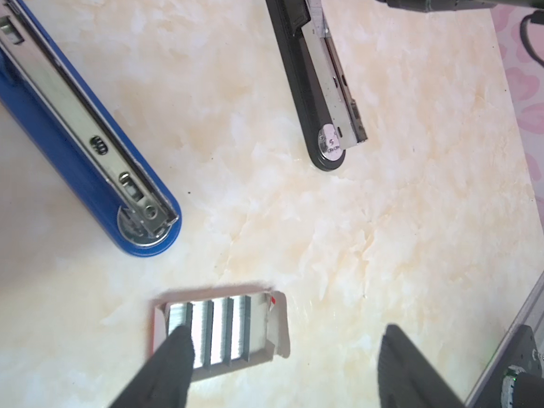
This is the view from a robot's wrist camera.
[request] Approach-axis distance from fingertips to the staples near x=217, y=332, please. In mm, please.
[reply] 68 mm.
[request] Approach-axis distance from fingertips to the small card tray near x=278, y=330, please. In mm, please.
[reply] 81 mm.
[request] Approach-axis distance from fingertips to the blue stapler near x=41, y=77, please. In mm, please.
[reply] 79 mm.
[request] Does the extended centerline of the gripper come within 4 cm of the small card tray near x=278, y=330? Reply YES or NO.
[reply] NO.
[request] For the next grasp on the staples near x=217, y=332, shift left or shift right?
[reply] Left.
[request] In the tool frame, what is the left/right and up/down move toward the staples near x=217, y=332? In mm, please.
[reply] Left by 40 mm / down by 86 mm.
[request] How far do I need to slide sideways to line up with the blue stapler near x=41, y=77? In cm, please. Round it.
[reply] Left by 10 cm.
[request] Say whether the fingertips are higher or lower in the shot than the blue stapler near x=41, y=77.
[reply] Lower.
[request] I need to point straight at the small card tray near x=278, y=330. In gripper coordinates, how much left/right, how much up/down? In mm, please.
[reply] Left by 3 mm / down by 102 mm.
